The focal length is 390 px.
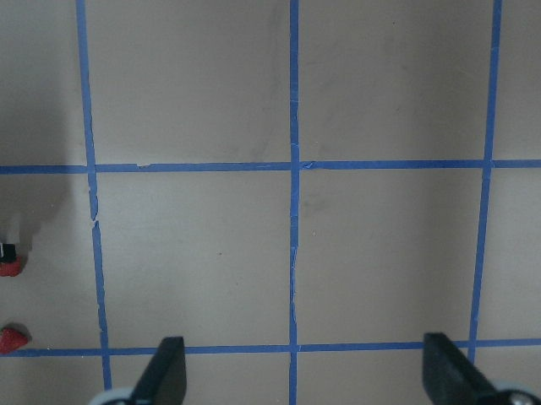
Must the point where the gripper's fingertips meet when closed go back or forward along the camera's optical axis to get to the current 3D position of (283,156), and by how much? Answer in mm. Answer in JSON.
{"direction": "forward", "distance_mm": 311}

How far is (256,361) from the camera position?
1.694 feet

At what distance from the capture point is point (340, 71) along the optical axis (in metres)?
0.46

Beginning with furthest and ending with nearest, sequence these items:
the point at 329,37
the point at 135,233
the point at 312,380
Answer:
1. the point at 312,380
2. the point at 135,233
3. the point at 329,37

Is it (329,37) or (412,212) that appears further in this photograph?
(412,212)

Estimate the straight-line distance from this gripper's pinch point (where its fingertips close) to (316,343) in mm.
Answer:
379

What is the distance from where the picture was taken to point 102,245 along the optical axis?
483mm

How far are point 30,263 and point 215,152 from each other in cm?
26.8

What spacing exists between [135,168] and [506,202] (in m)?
0.46

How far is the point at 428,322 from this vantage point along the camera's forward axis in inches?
20.25

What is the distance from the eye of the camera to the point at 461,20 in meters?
0.45

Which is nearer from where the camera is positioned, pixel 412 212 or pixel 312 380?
pixel 412 212

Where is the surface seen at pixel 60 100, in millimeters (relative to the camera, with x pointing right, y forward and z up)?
(-244, 453, 120)

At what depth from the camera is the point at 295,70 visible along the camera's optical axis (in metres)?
0.46

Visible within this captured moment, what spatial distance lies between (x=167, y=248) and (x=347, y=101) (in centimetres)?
28.1

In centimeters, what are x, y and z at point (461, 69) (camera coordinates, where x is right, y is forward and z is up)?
(22.3, 46.1, 15.9)

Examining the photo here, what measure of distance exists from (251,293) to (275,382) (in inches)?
5.14

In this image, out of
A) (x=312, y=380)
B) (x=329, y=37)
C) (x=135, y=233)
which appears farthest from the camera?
(x=312, y=380)

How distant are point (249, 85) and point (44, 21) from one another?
0.24 meters

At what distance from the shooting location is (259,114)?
463 millimetres

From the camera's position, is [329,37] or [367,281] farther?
[367,281]

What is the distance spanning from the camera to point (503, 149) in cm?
47.8

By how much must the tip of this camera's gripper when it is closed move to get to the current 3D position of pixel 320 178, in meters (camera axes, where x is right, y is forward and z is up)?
(0.048, 0.317, 0.089)

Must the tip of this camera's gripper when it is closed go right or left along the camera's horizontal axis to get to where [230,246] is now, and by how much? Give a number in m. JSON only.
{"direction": "left", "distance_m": 0.064}

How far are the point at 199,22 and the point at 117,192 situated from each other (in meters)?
0.22

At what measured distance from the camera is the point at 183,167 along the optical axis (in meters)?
0.47

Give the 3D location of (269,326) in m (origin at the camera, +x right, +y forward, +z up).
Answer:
(-0.003, 0.509, -0.159)
